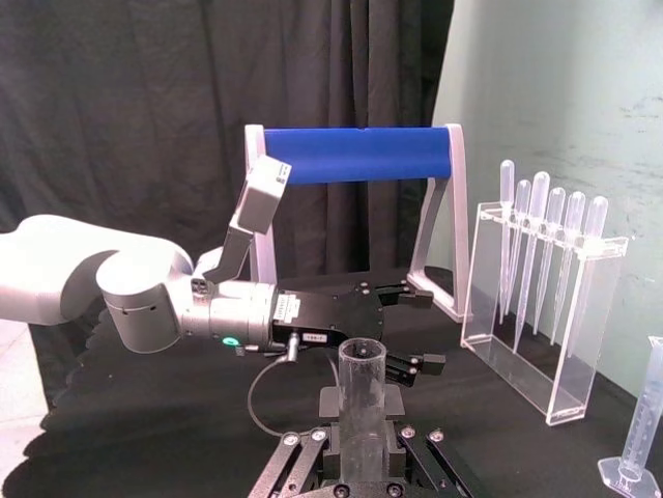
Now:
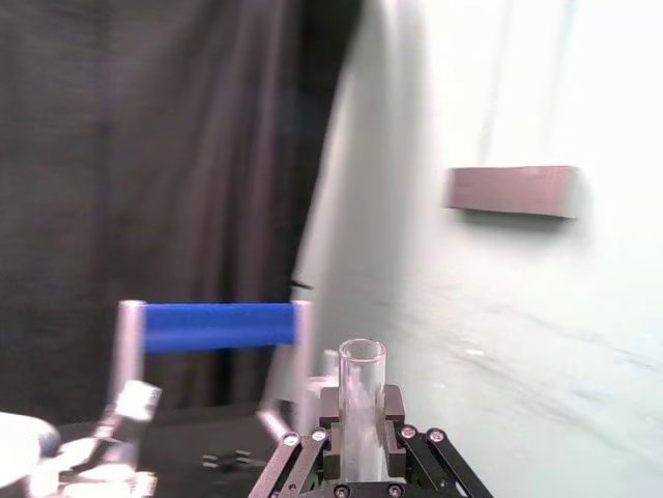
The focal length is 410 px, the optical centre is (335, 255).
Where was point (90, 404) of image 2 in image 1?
hidden
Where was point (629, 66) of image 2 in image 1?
out of view
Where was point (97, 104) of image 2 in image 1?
out of view
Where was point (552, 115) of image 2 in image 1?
out of view
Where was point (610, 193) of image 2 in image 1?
out of view
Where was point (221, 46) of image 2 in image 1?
out of view
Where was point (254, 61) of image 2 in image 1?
out of view
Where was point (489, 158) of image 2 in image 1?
out of view
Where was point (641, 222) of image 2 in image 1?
out of view
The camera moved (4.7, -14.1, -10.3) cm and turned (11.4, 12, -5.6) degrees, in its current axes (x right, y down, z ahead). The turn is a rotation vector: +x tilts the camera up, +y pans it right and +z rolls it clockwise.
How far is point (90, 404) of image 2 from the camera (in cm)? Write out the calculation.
Same point in image 1: hidden, so can't triangulate
Depth ≈ 118.9 cm
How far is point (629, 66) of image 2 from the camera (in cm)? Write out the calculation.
Same point in image 1: out of view, so can't triangulate
Depth ≈ 65.4 cm
